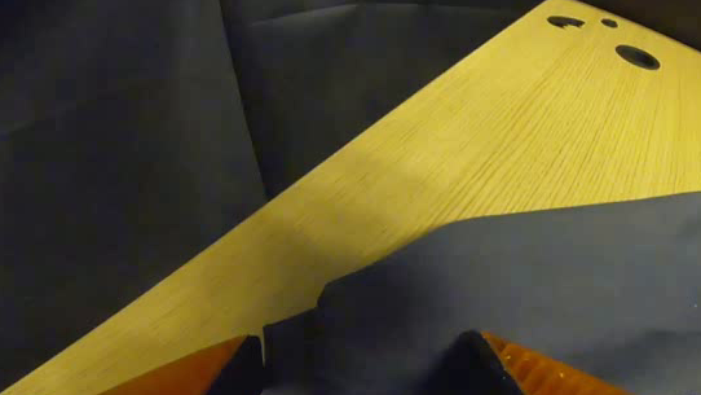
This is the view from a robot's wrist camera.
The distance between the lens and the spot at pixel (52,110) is 40.0 cm.
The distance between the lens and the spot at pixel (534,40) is 36.8 cm.
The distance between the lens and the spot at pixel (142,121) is 48.7 cm.
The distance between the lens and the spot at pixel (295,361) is 15.4 cm.
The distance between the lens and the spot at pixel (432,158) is 24.5 cm.
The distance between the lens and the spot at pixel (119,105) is 45.6 cm.
